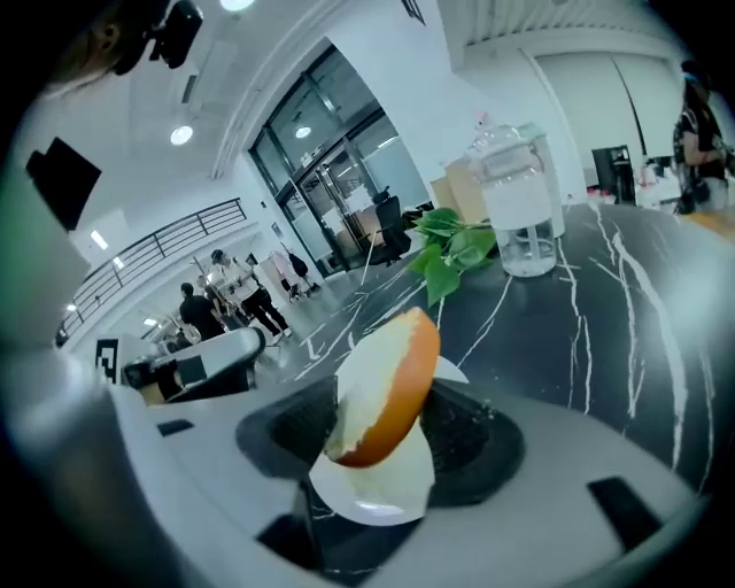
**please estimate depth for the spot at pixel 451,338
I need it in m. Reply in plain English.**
Around 0.18m.

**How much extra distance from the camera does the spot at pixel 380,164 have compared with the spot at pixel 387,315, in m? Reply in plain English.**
Depth difference is 2.47m.

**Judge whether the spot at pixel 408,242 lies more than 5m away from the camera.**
no

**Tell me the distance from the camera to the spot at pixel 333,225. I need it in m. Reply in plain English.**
Roughly 3.89m.

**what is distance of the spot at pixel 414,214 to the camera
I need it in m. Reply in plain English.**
Depth: 2.58m.

